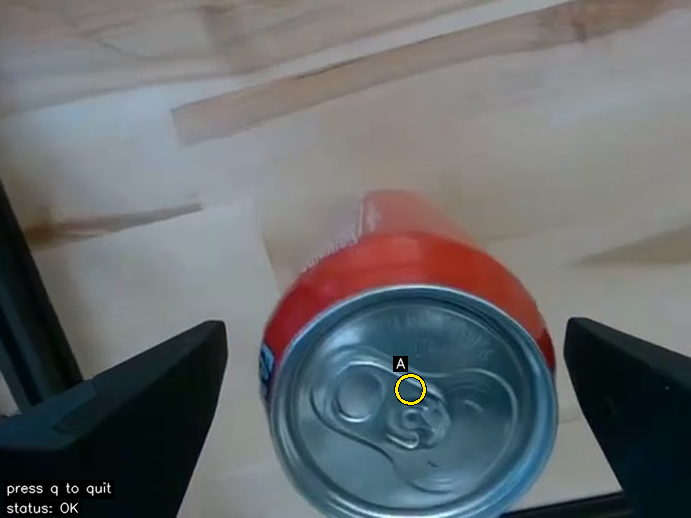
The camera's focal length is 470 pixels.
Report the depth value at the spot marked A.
around 9.0 cm
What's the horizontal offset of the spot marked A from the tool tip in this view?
right: 0.1 cm
